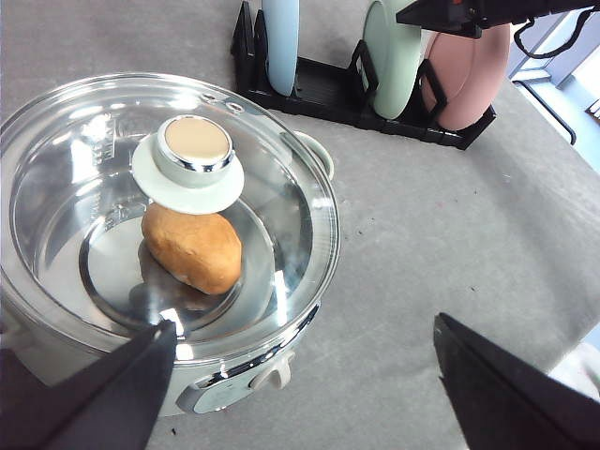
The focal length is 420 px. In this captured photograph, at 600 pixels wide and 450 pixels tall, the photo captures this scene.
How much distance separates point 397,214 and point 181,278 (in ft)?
1.096

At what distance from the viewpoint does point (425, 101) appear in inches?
28.13

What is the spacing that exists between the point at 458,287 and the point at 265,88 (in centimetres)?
37.6

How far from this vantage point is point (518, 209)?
71.1 centimetres

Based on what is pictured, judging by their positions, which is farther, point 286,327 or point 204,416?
point 204,416

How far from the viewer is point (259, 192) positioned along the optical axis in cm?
41.6

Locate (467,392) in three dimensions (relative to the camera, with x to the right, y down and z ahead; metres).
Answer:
(0.038, 0.041, 0.104)

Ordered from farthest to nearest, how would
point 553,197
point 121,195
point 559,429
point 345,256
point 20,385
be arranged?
point 553,197 → point 345,256 → point 121,195 → point 20,385 → point 559,429

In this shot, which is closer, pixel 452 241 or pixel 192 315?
pixel 192 315

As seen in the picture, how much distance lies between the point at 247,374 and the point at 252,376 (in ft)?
0.037

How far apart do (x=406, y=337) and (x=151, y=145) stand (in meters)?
0.345

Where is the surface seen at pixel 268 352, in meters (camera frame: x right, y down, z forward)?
(-0.028, 0.083, 0.278)

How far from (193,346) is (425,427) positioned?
0.938 feet

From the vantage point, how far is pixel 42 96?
0.989 feet

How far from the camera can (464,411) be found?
0.351ft

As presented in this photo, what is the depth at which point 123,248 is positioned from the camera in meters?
0.376

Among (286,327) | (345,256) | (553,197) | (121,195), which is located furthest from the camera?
(553,197)

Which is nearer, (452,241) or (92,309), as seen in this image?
(92,309)

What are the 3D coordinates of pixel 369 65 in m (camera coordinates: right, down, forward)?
(0.087, -0.241, 0.647)

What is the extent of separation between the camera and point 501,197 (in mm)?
712

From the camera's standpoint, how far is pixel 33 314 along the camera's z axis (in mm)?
226

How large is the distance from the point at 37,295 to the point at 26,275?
1.7 centimetres

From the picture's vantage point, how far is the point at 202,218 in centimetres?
33.7
